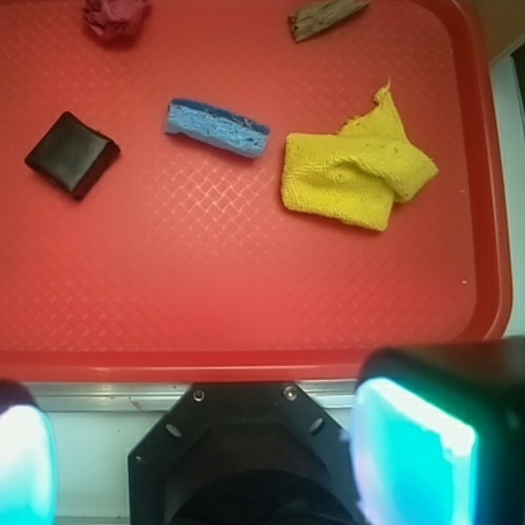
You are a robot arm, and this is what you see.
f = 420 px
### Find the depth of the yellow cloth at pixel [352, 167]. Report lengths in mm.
Depth: 282 millimeters.

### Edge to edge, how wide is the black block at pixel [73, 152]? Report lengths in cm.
About 4.6 centimeters, judging by the image.

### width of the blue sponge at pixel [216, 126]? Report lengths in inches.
It's about 1.0 inches across.

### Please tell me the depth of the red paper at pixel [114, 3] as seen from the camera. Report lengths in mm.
286 millimeters or so.

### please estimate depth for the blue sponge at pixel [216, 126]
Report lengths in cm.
Approximately 28.2 centimeters.

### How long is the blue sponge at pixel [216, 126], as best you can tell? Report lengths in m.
Looks like 0.070 meters.

